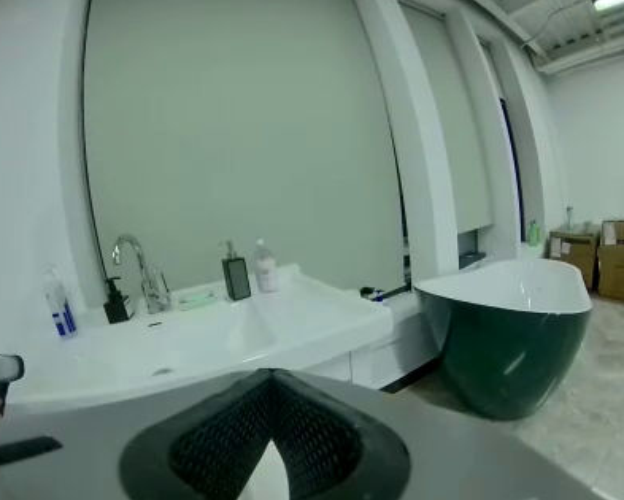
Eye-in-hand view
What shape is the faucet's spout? The spout is a tall, curved arch that bends over like a hook.
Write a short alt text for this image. Wide-angle view from a gripper of a bathroom sink with bottles and a bathtub nearby.
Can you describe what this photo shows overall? The photo shows a room set up like a bathroom, with a white sink holding a chrome faucet and several bottles. Shades cover the windows behind it, and a freestanding tub and some cardboard boxes are off to the right. Part of the gripper is visible along the bottom edge.
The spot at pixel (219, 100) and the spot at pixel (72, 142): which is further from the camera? The spot at pixel (219, 100)
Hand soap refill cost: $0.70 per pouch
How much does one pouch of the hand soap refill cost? One pouch costs $0.70.
